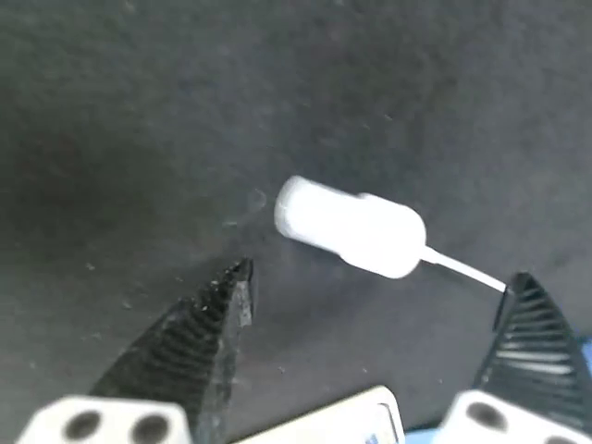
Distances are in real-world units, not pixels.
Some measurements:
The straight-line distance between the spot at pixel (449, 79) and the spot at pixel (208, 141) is 71 millimeters.
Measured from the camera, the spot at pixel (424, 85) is 121 millimeters away.
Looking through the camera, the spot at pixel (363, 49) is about 109 millimeters away.
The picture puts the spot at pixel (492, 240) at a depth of 183 millimeters.
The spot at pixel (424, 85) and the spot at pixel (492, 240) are 92 millimeters apart.
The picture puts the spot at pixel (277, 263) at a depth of 155 millimeters.
